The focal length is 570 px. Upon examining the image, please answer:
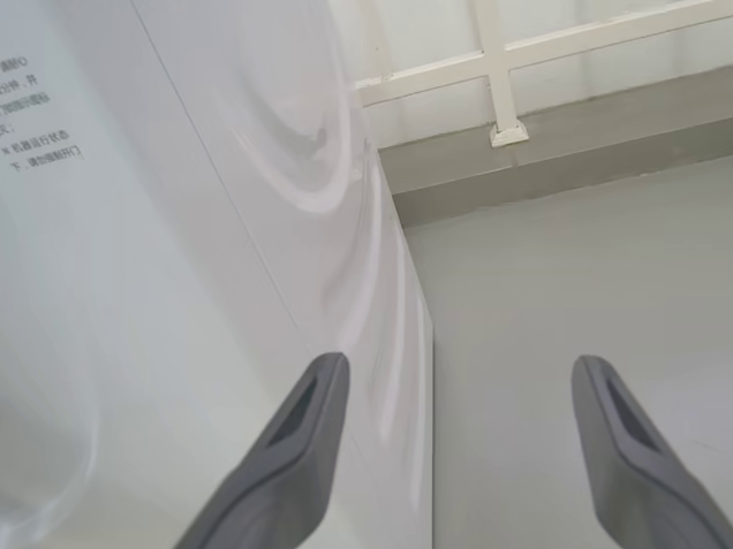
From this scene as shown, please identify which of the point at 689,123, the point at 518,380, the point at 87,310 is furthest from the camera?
the point at 689,123

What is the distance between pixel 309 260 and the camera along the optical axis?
38.1 cm

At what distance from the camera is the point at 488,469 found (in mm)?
600

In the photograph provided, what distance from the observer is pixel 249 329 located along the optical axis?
11.07 inches

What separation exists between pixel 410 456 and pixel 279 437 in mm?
466

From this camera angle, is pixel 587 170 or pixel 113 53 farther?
pixel 587 170

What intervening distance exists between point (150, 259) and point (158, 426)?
0.107 m

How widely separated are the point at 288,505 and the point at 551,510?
532 millimetres

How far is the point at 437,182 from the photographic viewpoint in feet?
3.624

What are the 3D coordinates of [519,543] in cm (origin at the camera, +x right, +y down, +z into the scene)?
(14.4, 26.1, 51.5)

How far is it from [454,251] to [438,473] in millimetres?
498

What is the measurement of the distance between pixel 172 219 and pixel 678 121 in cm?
102.7

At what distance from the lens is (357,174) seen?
1.878ft

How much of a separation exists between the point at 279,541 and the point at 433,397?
664mm

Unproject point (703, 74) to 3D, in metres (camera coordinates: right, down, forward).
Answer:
(0.710, -0.429, 1.156)

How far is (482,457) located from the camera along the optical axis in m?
0.615

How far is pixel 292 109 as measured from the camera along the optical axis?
0.418 metres

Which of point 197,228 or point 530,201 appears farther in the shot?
point 530,201

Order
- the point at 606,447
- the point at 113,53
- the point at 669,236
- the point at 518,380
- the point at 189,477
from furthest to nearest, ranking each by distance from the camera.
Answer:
the point at 669,236
the point at 518,380
the point at 189,477
the point at 113,53
the point at 606,447

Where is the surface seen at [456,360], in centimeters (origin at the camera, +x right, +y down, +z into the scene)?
(12.0, 11.9, 76.5)

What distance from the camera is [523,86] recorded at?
121.4 centimetres

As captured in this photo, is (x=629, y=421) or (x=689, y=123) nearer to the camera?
(x=629, y=421)

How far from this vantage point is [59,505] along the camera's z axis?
0.377 metres
